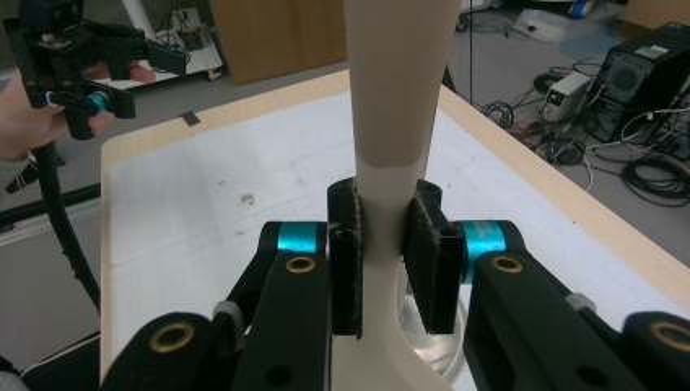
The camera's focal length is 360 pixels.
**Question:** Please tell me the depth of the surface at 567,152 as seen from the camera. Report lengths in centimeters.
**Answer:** 145.6 cm

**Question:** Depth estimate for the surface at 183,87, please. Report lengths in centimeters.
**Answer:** 203.7 cm

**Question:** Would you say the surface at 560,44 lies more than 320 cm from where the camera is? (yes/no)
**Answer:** no

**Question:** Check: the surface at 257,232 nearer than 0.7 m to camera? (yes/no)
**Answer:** yes

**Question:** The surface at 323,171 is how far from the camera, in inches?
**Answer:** 19.5 in

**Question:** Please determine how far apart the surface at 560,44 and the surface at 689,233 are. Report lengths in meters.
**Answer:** 1.459 m

